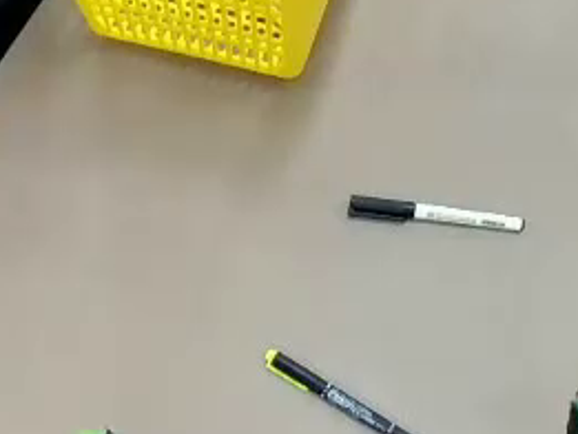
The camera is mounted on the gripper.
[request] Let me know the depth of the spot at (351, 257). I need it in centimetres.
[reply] I'd say 59.4 centimetres.
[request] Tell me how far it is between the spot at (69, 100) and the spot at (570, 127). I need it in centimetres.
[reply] The distance is about 42.5 centimetres.
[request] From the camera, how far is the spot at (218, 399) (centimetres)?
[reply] About 54.2 centimetres from the camera.
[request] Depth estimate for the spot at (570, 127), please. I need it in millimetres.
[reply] It's roughly 655 millimetres from the lens.
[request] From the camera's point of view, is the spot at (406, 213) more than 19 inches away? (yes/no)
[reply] Yes
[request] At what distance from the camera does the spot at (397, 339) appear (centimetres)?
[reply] 56.6 centimetres, roughly.
